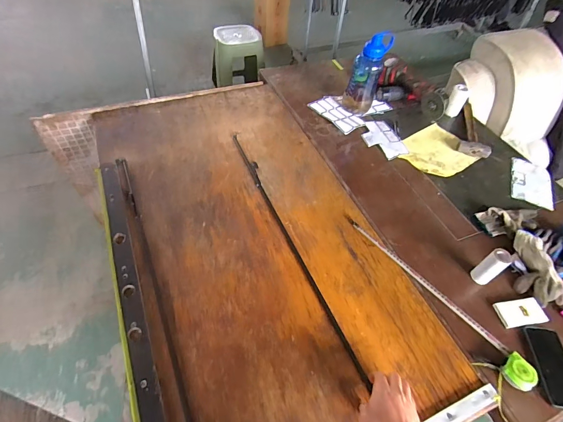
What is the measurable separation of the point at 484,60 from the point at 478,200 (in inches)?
29.67

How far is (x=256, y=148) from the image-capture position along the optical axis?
1.074 meters

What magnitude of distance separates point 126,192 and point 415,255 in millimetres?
777

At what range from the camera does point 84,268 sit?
1537mm

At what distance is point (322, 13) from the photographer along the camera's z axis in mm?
2516

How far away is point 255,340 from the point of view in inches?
27.55

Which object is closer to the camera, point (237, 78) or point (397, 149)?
point (397, 149)

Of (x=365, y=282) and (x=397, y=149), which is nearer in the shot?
(x=365, y=282)

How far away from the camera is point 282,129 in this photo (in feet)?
3.773

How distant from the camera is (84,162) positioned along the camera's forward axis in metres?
1.279

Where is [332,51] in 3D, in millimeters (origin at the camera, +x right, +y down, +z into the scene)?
(360, -1124, 2376)

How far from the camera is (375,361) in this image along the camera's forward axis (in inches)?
27.17

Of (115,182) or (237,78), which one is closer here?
(115,182)

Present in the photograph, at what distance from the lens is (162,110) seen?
115.1 cm

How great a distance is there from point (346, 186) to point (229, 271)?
43.0 cm

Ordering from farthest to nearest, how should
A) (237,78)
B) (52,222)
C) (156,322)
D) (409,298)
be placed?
(237,78) > (52,222) > (409,298) > (156,322)

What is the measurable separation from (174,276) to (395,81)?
1.120 m

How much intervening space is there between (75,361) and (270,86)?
4.393 feet

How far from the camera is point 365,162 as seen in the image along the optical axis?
1.101 metres

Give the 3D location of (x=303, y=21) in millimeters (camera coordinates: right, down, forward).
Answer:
(168, -1451, 2575)

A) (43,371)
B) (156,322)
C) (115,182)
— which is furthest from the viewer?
(43,371)

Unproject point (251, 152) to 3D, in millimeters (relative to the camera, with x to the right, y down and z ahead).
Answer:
(-95, -185, 1061)

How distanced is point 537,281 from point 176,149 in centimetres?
102.4
